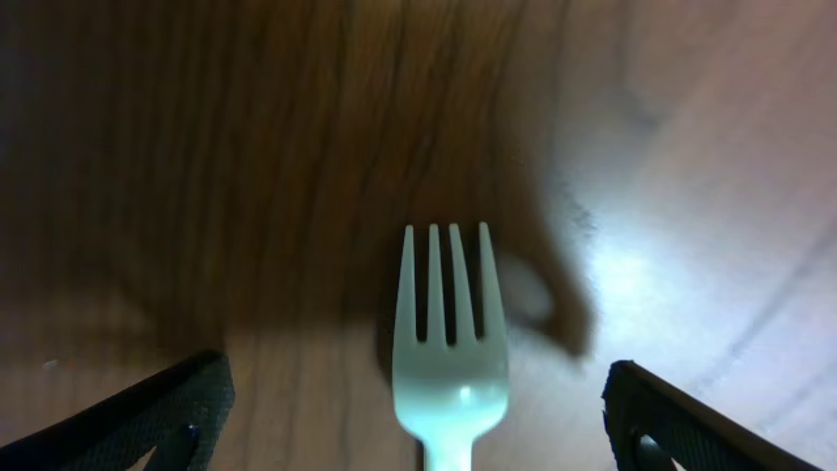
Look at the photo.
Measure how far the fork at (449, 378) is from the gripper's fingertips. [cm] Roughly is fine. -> 1 cm away.
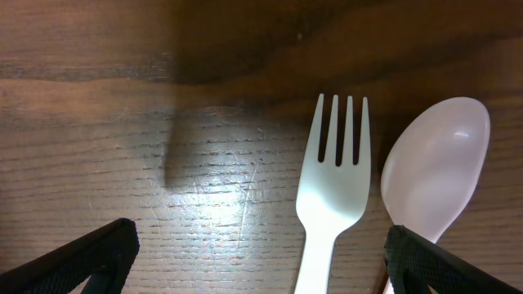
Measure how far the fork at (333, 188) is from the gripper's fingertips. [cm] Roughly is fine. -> 3 cm away.
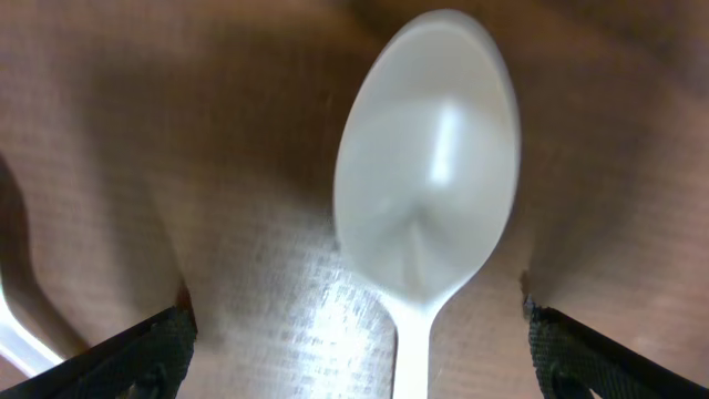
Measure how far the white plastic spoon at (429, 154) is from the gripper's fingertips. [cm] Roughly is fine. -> 5 cm away.
